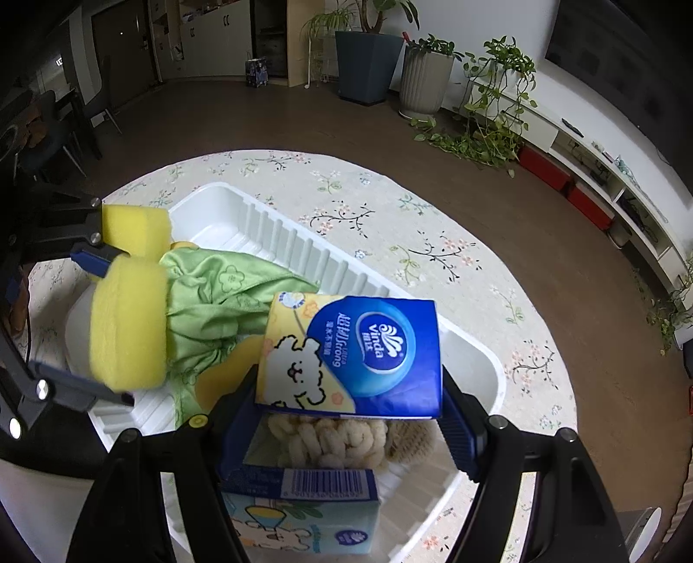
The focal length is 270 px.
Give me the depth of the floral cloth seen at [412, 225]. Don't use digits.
twenty-two centimetres

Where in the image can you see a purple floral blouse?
not found

